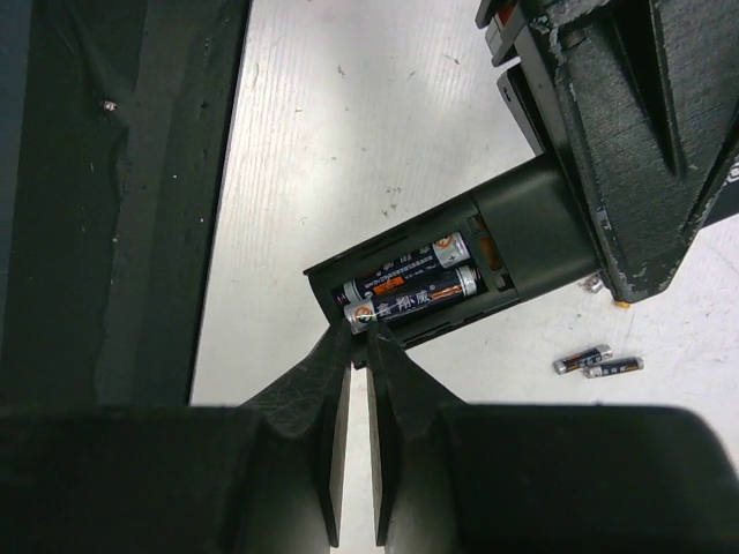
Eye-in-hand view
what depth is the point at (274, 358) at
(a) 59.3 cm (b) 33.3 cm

b

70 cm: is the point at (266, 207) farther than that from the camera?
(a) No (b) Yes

a

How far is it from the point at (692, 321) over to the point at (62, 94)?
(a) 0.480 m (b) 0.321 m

a

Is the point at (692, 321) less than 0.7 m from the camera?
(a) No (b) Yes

b

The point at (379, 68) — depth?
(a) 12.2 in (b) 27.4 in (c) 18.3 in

a

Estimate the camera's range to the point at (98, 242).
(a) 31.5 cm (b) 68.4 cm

a

